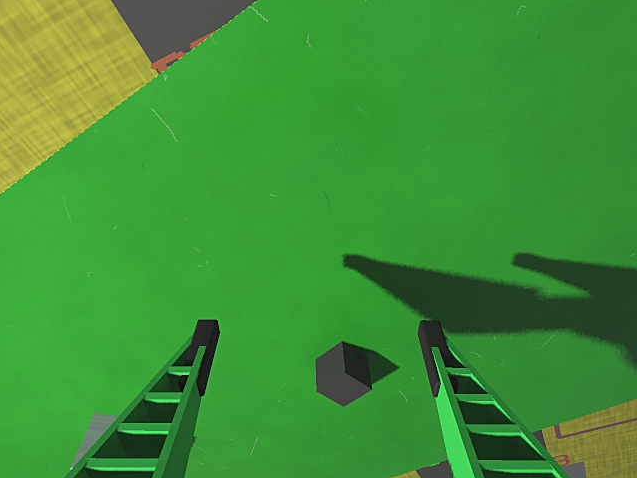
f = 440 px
A string stretched from the cube seen at 342,374 to the point at 105,224 would measure 13 cm.
Seen from the camera, of the cube seen at 342,374 and the point at 105,224 the further one is the cube seen at 342,374.
The point at 189,32 sits 15 cm from the camera.
The range from the camera to the point at 400,177 is 18 cm.
As far as I can tell, the point at 28,298 is 22 cm from the camera.
Depth-wise, of the point at 404,270 and the point at 241,185, the nearer is the point at 241,185.
